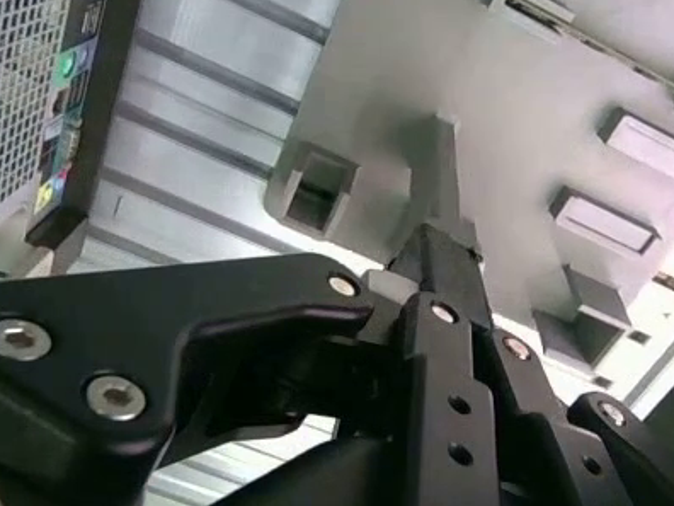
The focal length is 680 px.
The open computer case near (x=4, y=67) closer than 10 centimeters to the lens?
nope
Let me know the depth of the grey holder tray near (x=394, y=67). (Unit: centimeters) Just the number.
33.6
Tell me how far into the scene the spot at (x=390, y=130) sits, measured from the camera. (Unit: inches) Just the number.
13.8
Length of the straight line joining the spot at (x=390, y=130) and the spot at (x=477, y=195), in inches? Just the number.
2.3
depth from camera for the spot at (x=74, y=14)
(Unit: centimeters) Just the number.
29.9
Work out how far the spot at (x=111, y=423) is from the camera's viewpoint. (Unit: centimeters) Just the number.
7.1
